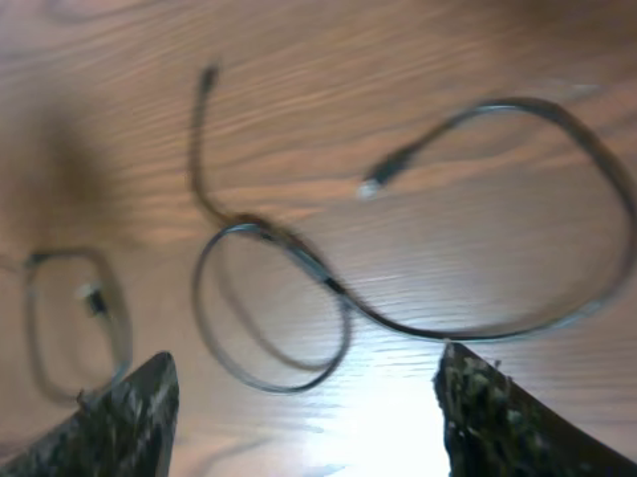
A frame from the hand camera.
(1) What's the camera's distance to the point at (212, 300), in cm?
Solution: 36.5
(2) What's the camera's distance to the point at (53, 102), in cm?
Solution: 41.6
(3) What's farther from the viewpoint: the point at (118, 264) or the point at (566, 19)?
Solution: point at (118, 264)
